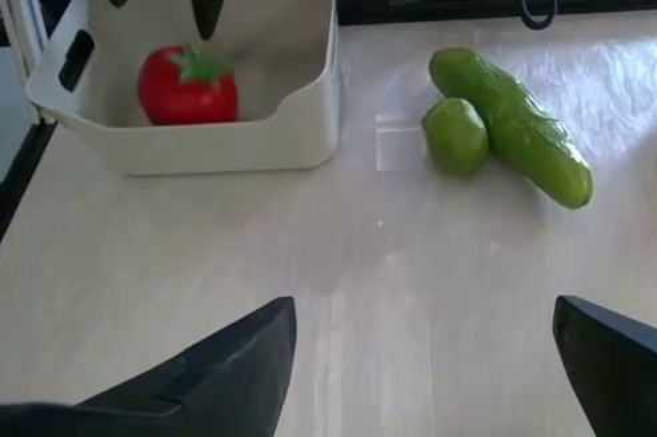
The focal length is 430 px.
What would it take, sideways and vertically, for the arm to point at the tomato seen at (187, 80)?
15.4 cm left, 5.5 cm up

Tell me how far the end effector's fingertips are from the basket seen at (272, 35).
34.9 cm

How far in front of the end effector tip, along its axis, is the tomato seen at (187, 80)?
22.4 cm

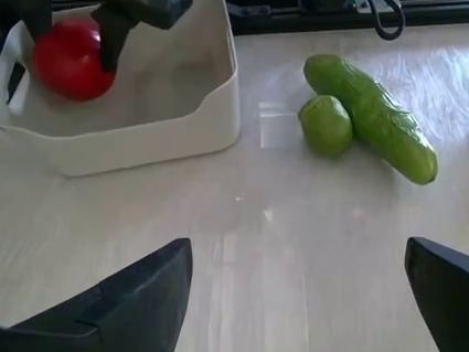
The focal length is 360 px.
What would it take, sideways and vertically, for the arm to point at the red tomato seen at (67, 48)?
18.8 cm left, 6.4 cm up

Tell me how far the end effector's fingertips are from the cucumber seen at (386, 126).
21.7 cm

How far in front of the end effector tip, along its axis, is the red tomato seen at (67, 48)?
23.7 cm

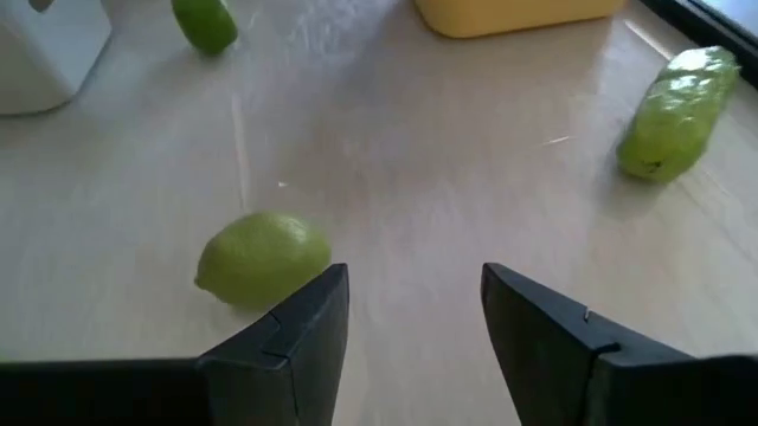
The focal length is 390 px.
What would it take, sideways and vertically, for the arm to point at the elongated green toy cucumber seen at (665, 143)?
14.5 cm right, 1.8 cm up

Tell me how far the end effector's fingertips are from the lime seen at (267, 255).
8.8 cm

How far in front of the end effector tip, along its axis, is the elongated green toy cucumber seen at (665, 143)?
11.6 cm

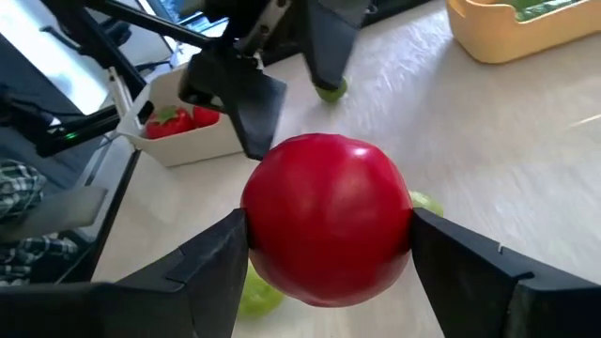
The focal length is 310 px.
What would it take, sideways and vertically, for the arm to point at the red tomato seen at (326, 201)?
0.4 cm left, 1.3 cm up

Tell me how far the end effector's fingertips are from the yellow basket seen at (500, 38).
34.3 cm

